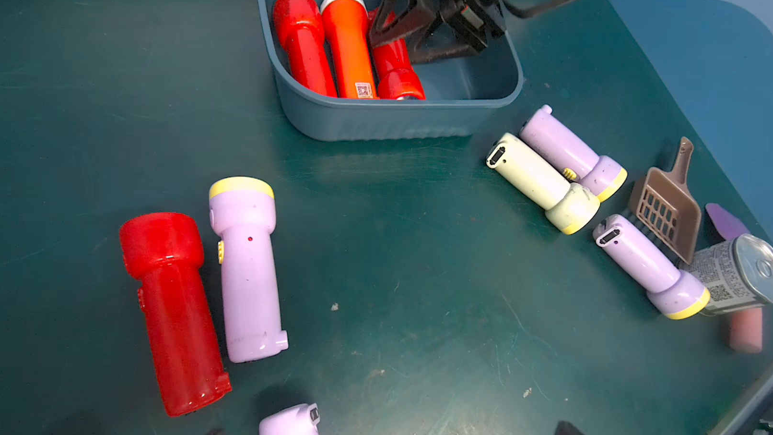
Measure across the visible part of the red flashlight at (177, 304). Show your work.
True size ≈ 11.4 cm
Edge pixels: (152, 213), (205, 405)
Size in the image = √((205 - 152)² + (405 - 213)²) = 199 px
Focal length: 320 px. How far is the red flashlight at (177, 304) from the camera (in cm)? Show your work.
Distance = focal length · true size / size in the image = 320 · 11.4 / 199 = 18.3 cm
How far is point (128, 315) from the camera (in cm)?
21.8
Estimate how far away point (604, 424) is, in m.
0.297
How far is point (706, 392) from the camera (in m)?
0.342
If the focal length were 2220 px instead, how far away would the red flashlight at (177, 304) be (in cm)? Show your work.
Distance = focal length · true size / size in the image = 2220 · 11.4 / 199 = 127.2 cm
